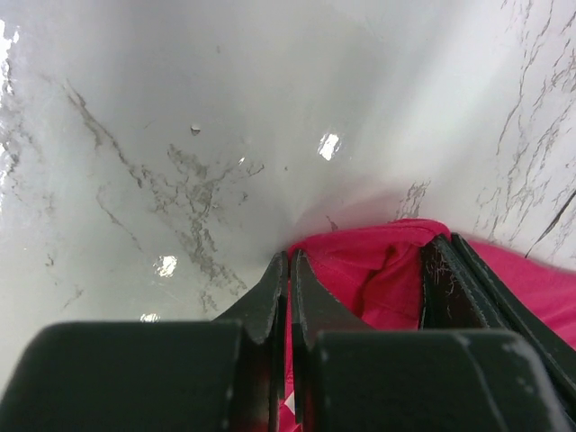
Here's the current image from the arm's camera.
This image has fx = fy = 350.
(1) Tell me how far into the scene the point at 281,133 sits, measured from the camera. Measure in millimetres. Reply in plain English.
Solution: In this image, the depth of the point at 281,133 is roughly 122 millimetres.
(2) From where this photo was taken, how far away is the point at 335,48 (millimetres)? Reply in plain English.
Solution: The z-distance from the camera to the point at 335,48 is 115 millimetres.
(3) Is the camera more than 70 millimetres away from the point at 375,108? (yes/no)
Solution: Yes
(4) Which has the lower depth value, the point at 445,94 or the point at 1,268? Reply in plain English.
Solution: When the point at 445,94 and the point at 1,268 are compared by distance to the camera, the closer is the point at 1,268.
(5) Tell me the distance from the viewpoint to the point at 462,179. Measure in millimetres. Reply in plain English.
Solution: The camera is separated from the point at 462,179 by 181 millimetres.
(6) how about the point at 87,34, is it farther than 45 millimetres from the camera
(yes/no)
Solution: Yes
